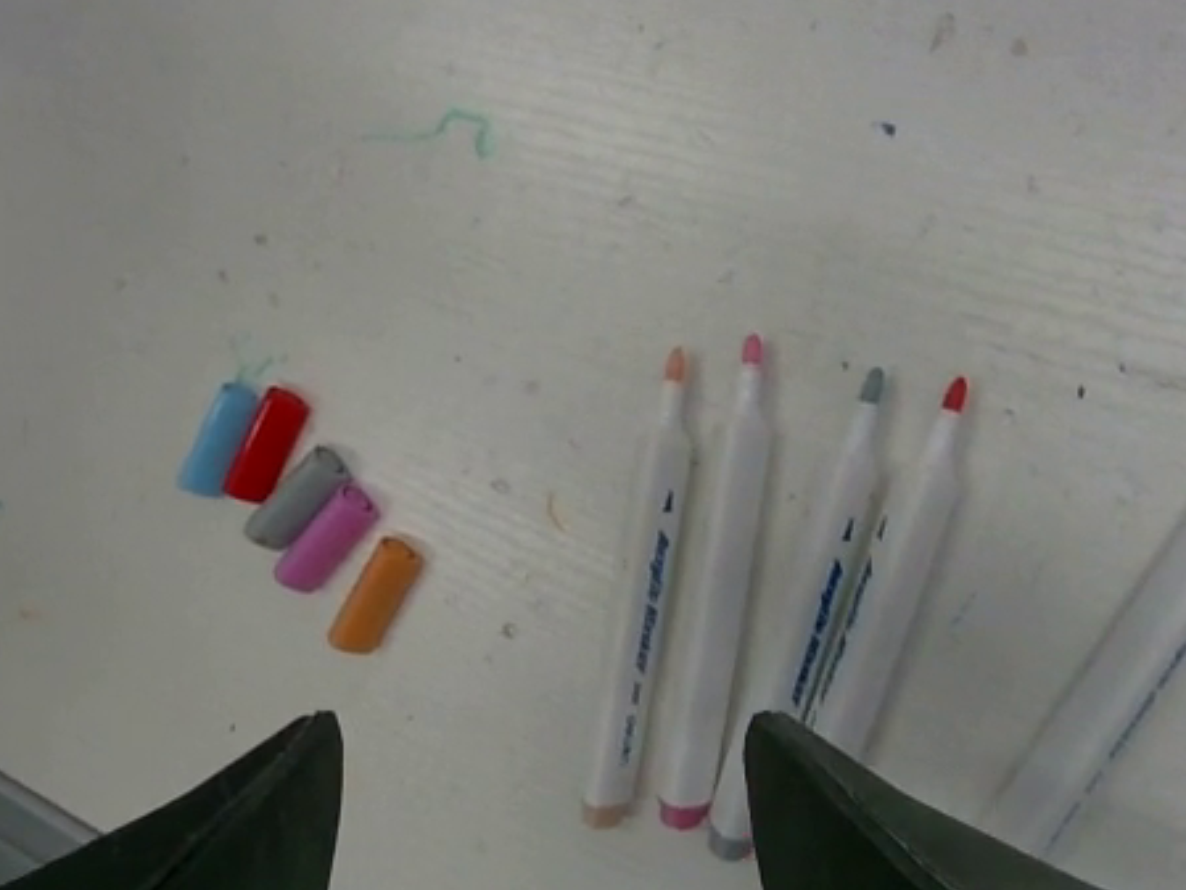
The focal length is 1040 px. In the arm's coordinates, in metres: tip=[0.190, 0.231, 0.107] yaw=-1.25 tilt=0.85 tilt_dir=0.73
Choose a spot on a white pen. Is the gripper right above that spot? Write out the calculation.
White pen: at (1184, 587)
Going straight down, the gripper lands at: (710, 596)
Offset right in the picture: about 0.092 m
Offset up in the picture: about 0.006 m
Picture right, in the arm's axes = (cos(yaw), sin(yaw)) = (cos(-1.25), sin(-1.25)) = (0.315, -0.949)
Picture up, in the arm's axes = (-sin(yaw), cos(yaw)) = (0.949, 0.315)
Move = offset right * picture right + offset up * picture up = 0.092 * (0.315, -0.949) + 0.006 * (0.949, 0.315) = (0.035, -0.085) m
Target = tip + move = (0.190, 0.231) + (0.035, -0.085) = (0.225, 0.146) m
Distance to move = sqrt(0.035^2 + (-0.085)^2) = 0.092 m
Lined up (within 0.02 m)? 0.092 >= 0.02, so no
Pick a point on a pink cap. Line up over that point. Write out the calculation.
Pink cap: at (347, 516)
Going straight down, the gripper lands at: (710, 596)
Offset right in the picture: about -0.094 m
Offset up in the picture: about 0.014 m
Picture right, in the arm's axes = (cos(yaw), sin(yaw)) = (cos(-1.25), sin(-1.25)) = (0.315, -0.949)
Picture up, in the arm's axes = (-sin(yaw), cos(yaw)) = (0.949, 0.315)
Move = offset right * picture right + offset up * picture up = -0.094 * (0.315, -0.949) + 0.014 * (0.949, 0.315) = (-0.016, 0.094) m
Target = tip + move = (0.190, 0.231) + (-0.016, 0.094) = (0.174, 0.325) m
Distance to move = sqrt((-0.016)^2 + 0.094^2) = 0.095 m
Lined up before the move (within 0.02 m)? 0.095 >= 0.02, so no
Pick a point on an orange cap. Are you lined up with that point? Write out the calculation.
Orange cap: at (386, 579)
Going straight down, the gripper lands at: (710, 596)
Offset right in the picture: about -0.084 m
Offset up in the picture: about -0.002 m
Picture right, in the arm's axes = (cos(yaw), sin(yaw)) = (cos(-1.25), sin(-1.25)) = (0.315, -0.949)
Picture up, in the arm's axes = (-sin(yaw), cos(yaw)) = (0.949, 0.315)
Move = offset right * picture right + offset up * picture up = -0.084 * (0.315, -0.949) + (-0.002) * (0.949, 0.315) = (-0.028, 0.079) m
Target = tip + move = (0.190, 0.231) + (-0.028, 0.079) = (0.162, 0.310) m
Distance to move = sqrt((-0.028)^2 + 0.079^2) = 0.084 m
Lined up (within 0.02 m)? 0.084 >= 0.02, so no
